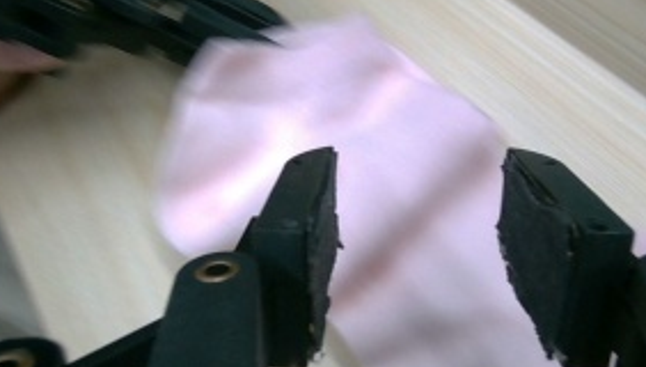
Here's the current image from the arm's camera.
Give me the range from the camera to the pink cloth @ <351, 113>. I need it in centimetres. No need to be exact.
About 17 centimetres from the camera.
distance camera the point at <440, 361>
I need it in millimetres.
It's roughly 143 millimetres from the lens.
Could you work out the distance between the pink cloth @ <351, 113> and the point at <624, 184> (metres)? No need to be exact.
It's about 0.09 metres.
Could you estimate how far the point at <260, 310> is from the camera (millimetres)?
The camera is 64 millimetres from the point at <260, 310>.
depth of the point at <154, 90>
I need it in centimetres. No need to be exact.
Its depth is about 21 centimetres.
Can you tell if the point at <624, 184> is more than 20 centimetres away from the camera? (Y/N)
N
